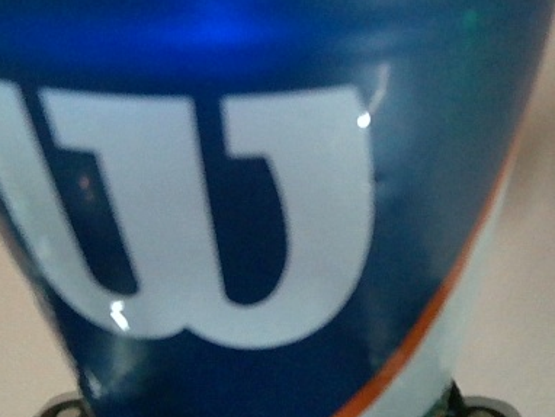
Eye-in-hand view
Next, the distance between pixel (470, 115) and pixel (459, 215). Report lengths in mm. about 25 millimeters
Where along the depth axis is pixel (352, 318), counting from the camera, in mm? about 103 millimeters
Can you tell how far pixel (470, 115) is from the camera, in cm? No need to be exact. about 13 centimeters
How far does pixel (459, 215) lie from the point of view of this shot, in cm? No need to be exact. about 14 centimeters
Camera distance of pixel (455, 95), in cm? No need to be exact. about 13 centimeters
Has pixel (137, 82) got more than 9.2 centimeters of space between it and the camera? yes
